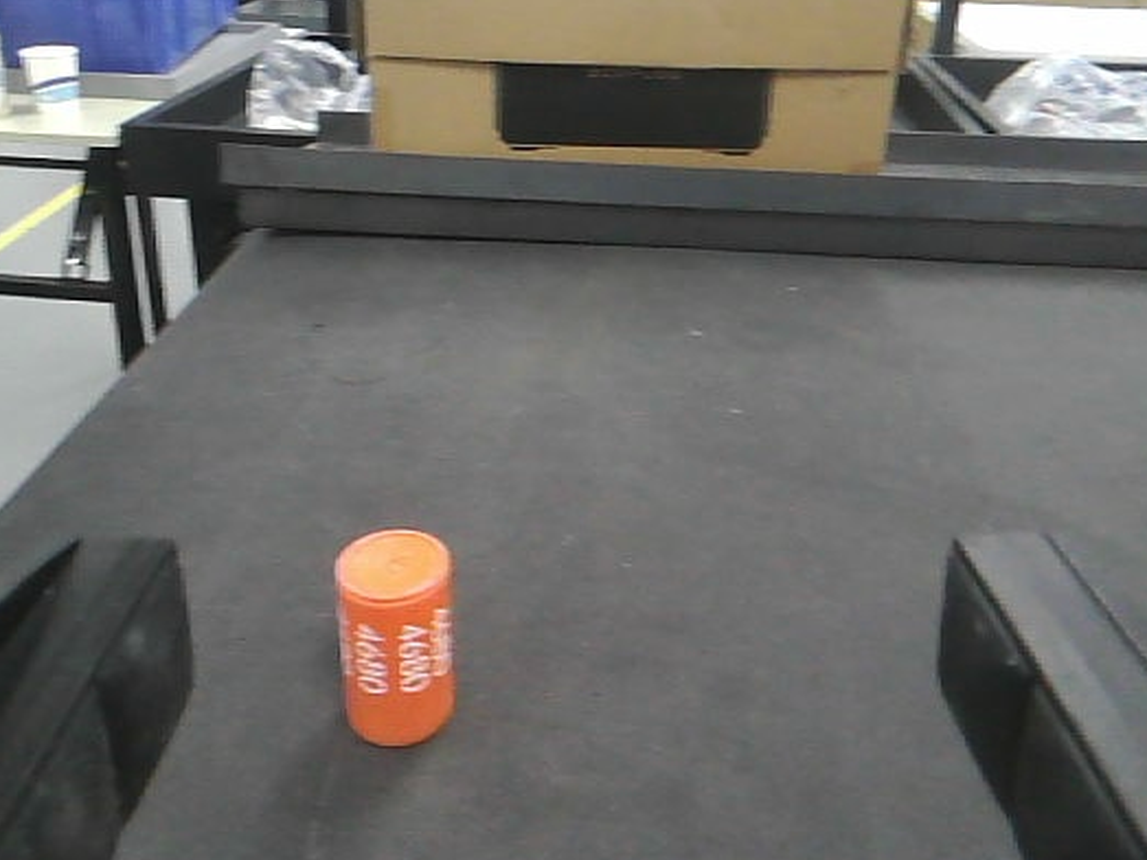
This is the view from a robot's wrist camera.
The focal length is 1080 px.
Is it a mistake to try to cover the orange-capped container at <391, 571> with a cloth cut exactly to the outline of the cardboard box at <694, 27>?
Answer: no
If this photo were flipped left-to-right, on which side would the orange-capped container at <391, 571> appear, left or right?
Answer: right
Suppose a camera move to centre the orange-capped container at <391, 571> is too large. Which side of centre will the orange-capped container at <391, 571> end up on, right or left?
Answer: right
If each had a box made to fit it snugly and you swapped their boxes, which would not fit in its new box, the orange-capped container at <391, 571> or the cardboard box at <694, 27>?
Answer: the cardboard box
